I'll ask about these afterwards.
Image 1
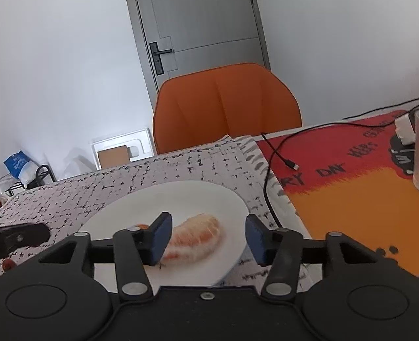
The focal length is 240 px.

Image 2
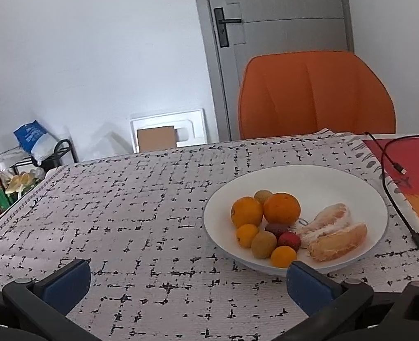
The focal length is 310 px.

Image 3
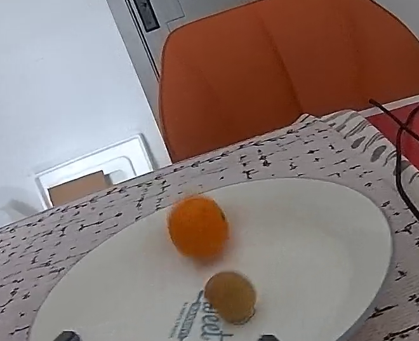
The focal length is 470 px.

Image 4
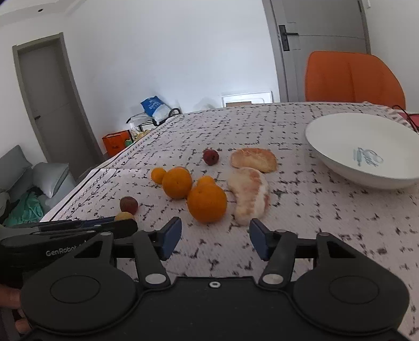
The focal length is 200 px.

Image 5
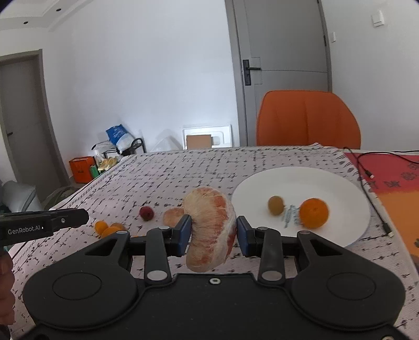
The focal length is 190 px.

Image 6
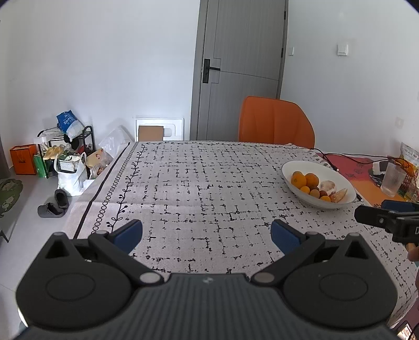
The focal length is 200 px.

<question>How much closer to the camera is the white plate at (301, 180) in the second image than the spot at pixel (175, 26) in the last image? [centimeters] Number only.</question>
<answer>98.3</answer>
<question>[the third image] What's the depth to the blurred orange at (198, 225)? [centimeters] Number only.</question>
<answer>30.2</answer>
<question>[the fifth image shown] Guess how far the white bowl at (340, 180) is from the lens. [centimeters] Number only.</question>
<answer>28.2</answer>
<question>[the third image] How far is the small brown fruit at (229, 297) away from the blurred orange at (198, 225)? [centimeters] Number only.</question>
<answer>6.8</answer>
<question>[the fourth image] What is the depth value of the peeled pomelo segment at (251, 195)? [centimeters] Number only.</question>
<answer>20.7</answer>
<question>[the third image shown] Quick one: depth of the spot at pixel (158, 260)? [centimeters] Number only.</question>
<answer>32.0</answer>
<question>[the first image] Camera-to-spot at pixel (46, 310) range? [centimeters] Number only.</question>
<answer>4.1</answer>
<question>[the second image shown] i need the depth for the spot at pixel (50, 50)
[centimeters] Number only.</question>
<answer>176.2</answer>
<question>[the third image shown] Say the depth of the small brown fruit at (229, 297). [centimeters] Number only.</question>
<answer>24.5</answer>
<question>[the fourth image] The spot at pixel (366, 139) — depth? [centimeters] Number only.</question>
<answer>25.2</answer>
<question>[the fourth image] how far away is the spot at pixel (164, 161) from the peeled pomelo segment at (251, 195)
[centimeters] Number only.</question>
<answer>20.1</answer>
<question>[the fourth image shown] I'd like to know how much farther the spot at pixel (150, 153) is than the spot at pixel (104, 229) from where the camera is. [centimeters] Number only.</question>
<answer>23.5</answer>
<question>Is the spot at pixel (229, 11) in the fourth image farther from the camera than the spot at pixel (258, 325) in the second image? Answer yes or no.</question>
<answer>Yes</answer>
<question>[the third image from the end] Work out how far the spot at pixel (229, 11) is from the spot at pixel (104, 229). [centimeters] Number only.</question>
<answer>187.5</answer>
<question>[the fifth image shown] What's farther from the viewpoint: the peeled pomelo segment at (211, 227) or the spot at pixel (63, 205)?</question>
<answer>spot at pixel (63, 205)</answer>
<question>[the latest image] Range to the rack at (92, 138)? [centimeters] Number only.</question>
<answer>176.2</answer>
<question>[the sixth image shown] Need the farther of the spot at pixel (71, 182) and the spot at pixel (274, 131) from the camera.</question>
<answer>spot at pixel (71, 182)</answer>
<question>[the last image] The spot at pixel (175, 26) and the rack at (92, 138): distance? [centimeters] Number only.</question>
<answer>138.1</answer>
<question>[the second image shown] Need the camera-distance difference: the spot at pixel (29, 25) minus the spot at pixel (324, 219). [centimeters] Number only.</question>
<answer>135.9</answer>
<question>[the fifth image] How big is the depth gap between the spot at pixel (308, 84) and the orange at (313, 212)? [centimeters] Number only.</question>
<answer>124.7</answer>
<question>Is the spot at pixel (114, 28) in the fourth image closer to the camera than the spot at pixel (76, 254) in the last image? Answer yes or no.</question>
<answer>No</answer>
